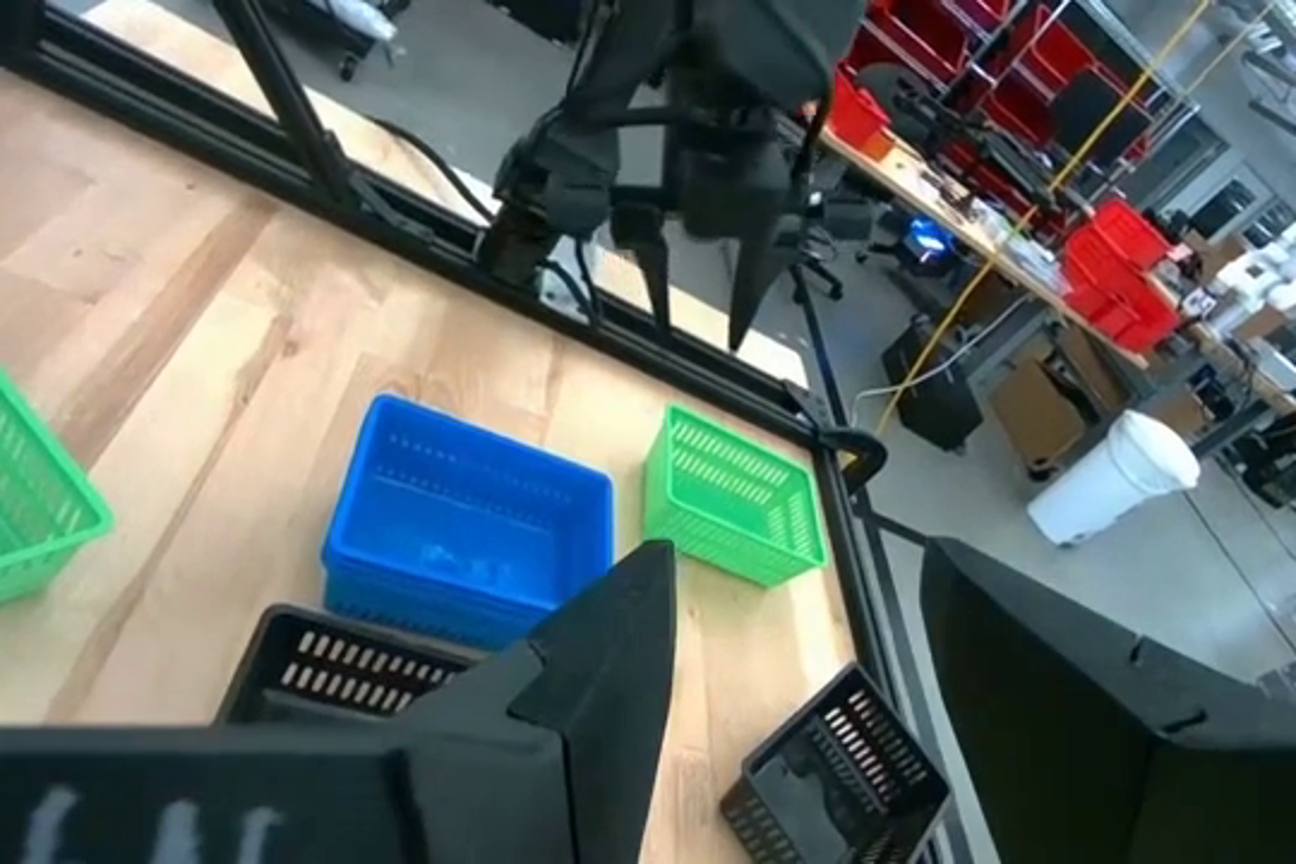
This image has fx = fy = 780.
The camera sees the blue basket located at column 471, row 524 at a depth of 49.0 centimeters.
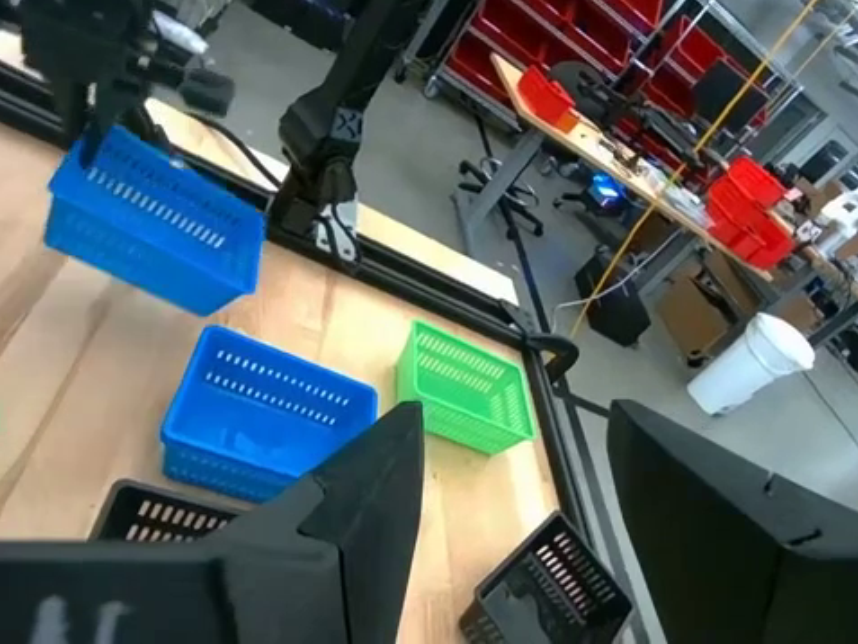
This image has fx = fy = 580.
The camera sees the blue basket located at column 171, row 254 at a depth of 40.0 centimeters.
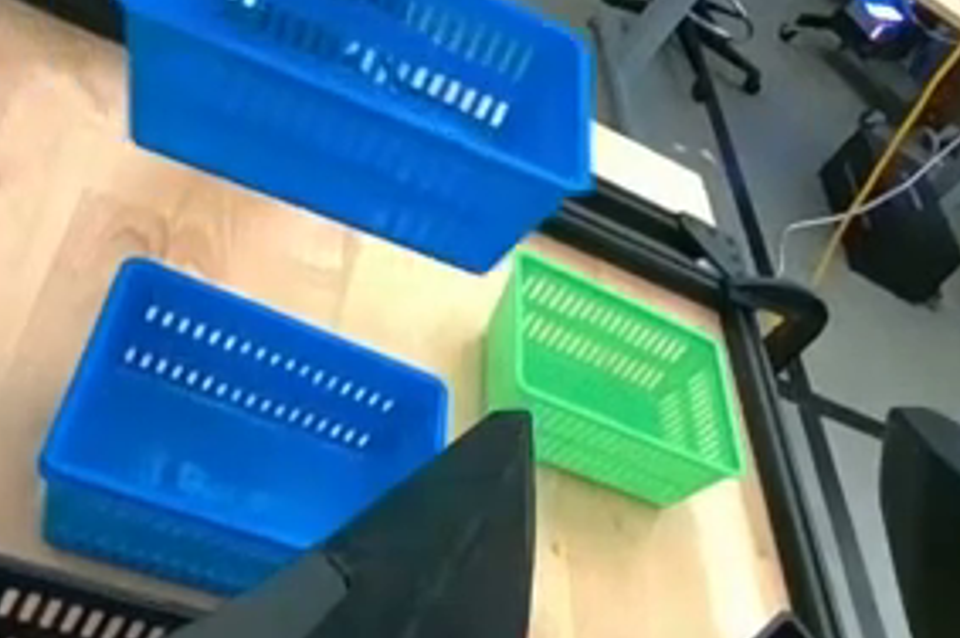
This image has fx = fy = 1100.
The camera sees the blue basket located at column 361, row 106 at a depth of 31.3 centimeters.
